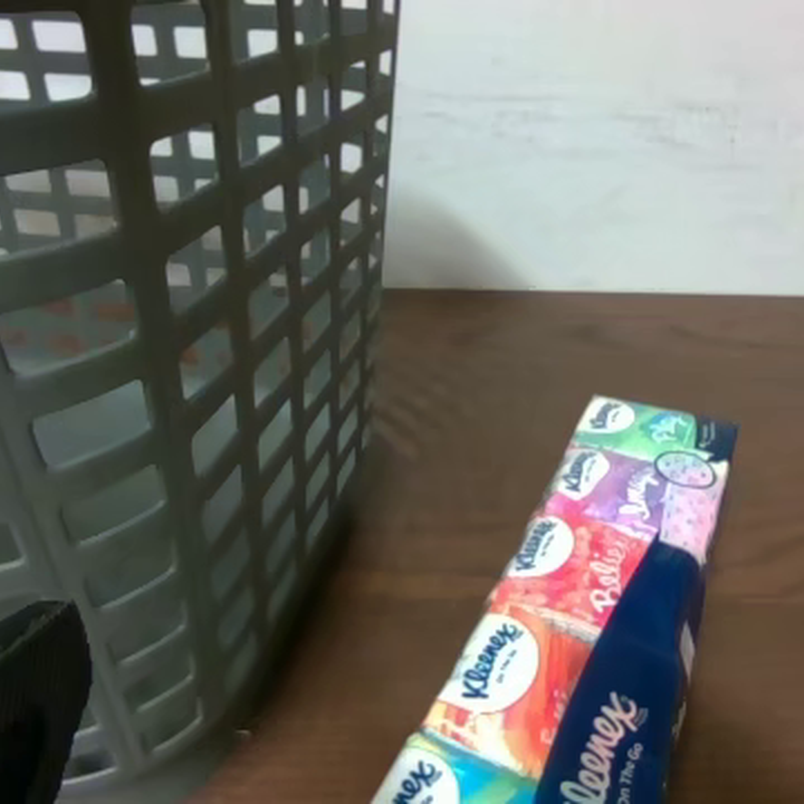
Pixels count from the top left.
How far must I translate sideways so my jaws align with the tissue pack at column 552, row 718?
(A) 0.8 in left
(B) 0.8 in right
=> B
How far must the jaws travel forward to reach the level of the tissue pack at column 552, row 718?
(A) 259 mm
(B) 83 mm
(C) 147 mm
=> B
